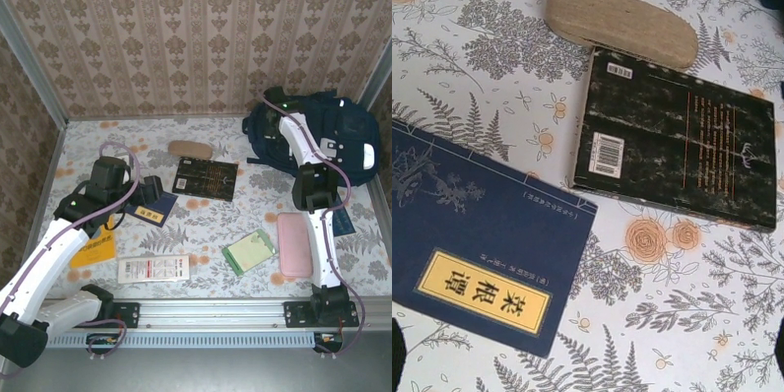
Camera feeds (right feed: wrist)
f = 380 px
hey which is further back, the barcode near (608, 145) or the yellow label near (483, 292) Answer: the barcode
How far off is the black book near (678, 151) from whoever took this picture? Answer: The depth is 0.366 meters.
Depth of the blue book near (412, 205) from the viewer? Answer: It's about 0.283 meters away.
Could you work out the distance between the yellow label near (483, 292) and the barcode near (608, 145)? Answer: Somewhere around 0.162 meters.
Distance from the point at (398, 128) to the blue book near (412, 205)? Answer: They're about 0.067 meters apart.
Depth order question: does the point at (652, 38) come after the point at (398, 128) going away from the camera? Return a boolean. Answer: true
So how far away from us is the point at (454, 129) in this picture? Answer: I'd estimate 0.325 meters.
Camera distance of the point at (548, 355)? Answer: It's 0.284 meters away.
